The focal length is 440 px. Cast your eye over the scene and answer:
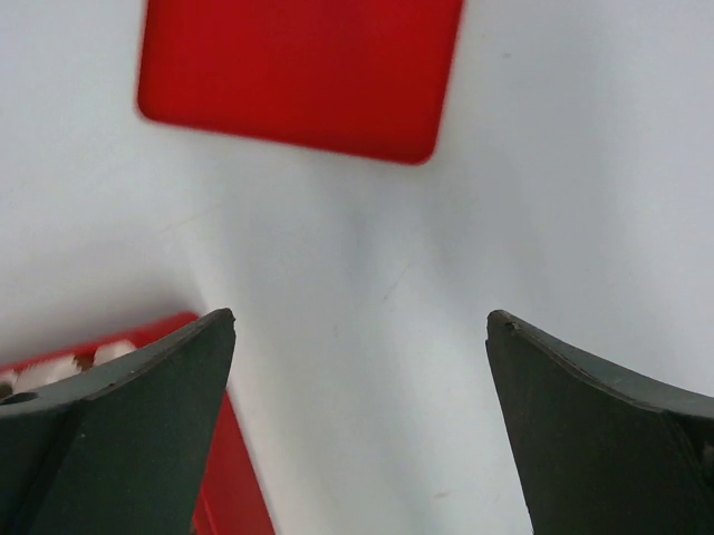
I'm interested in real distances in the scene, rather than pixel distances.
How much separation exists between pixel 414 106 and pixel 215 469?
0.25m

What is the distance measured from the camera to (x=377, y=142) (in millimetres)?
261

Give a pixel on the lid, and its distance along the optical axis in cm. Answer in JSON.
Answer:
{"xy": [299, 73], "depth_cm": 26.6}

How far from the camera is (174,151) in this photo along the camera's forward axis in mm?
293

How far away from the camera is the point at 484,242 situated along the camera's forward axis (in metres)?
0.26

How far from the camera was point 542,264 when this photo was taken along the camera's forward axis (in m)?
0.25

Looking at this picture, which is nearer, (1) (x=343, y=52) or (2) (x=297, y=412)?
(1) (x=343, y=52)

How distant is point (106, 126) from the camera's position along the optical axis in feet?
0.99

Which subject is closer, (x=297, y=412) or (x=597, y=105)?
(x=597, y=105)

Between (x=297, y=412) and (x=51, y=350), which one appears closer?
(x=297, y=412)

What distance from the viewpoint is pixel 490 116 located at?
0.813 ft

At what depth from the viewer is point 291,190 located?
0.28 m

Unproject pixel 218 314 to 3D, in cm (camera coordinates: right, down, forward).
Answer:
(-4.6, 1.4, 13.8)

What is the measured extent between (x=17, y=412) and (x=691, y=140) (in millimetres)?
292

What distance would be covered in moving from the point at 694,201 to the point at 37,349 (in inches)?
18.06

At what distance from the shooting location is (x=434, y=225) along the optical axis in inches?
10.31

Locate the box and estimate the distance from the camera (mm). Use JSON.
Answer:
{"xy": [240, 479], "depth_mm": 291}

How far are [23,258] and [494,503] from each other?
1.258 feet

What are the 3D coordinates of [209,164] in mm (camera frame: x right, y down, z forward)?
(-101, -71, 289)
